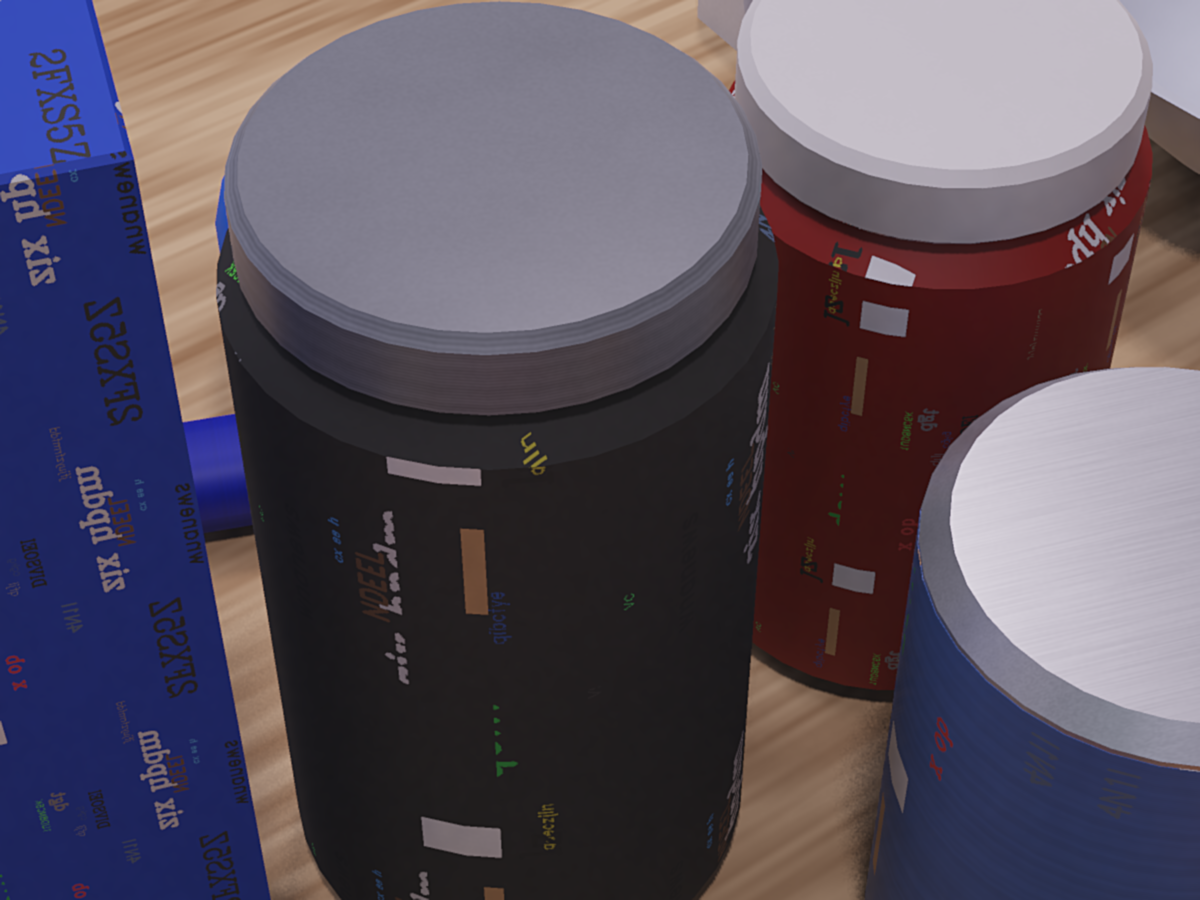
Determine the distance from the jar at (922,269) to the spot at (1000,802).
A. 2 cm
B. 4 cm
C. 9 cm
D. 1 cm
C
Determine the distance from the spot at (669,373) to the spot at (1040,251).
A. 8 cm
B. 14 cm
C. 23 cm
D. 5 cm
A
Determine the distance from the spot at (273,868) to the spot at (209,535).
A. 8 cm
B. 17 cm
A
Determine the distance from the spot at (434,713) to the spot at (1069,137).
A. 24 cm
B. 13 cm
B
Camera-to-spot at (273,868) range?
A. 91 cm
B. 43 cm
B
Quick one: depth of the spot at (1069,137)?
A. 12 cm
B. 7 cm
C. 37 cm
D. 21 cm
C
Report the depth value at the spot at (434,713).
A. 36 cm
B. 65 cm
A
